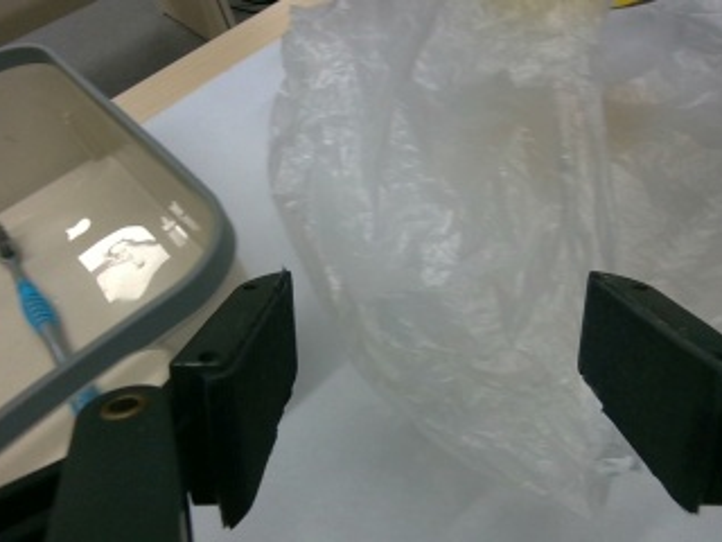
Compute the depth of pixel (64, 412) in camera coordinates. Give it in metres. 0.180
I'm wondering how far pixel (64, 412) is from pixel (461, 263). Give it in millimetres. 198
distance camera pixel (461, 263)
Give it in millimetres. 279
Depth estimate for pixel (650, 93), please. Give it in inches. 13.0
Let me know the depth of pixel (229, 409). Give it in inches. 2.8
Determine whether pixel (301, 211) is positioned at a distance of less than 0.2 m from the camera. no
